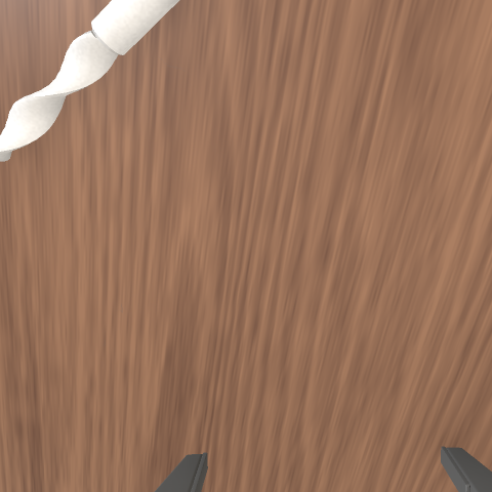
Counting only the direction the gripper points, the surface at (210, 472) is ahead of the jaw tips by 1.6 centimetres.
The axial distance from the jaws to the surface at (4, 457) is 2.6 centimetres.
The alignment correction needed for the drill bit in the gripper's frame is 5.5 centimetres left and 9.7 centimetres up.
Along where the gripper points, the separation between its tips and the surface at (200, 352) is 0.5 centimetres.
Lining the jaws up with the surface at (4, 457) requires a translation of 10.5 centimetres left and 1.5 centimetres down.
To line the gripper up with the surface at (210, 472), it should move 3.4 centimetres left and 1.5 centimetres down.
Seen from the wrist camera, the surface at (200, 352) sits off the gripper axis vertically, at 2.8 centimetres up.
